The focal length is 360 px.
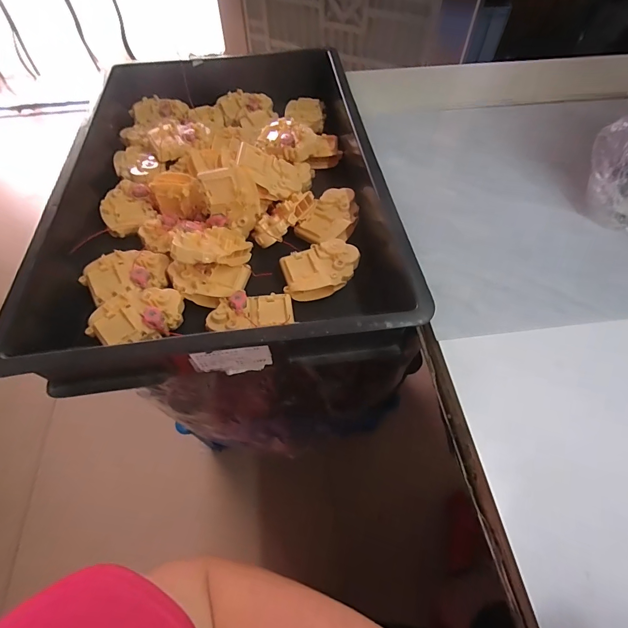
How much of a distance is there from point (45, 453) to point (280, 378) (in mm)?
937

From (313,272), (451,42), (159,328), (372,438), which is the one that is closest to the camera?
(159,328)

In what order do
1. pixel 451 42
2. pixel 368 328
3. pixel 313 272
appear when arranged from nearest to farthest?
pixel 368 328
pixel 313 272
pixel 451 42

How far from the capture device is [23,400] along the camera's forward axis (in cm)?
110.2

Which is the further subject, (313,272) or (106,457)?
(106,457)

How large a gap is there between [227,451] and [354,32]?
5.605ft

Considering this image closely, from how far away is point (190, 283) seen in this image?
436mm

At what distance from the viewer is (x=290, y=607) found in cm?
22.6

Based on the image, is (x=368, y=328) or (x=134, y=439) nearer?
(x=368, y=328)

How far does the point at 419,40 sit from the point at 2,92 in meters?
2.207

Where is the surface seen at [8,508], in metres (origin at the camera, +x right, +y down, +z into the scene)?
(-0.778, 0.495, 0.928)

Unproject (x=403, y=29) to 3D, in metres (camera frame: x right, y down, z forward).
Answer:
(0.367, -1.160, 1.485)

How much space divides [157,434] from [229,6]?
1.851m

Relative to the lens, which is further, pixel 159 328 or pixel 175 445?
pixel 175 445

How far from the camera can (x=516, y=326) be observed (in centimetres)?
36.8

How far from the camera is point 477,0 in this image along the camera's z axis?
4.304 feet

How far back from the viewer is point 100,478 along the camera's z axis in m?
0.981

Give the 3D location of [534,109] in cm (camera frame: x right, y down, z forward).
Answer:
(33.0, -30.5, 54.3)

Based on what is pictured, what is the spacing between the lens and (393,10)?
1.447 meters

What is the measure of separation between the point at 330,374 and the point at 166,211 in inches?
12.44

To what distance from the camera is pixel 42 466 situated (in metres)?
0.991

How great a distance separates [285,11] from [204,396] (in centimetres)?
183.7

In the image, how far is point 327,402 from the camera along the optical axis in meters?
0.548
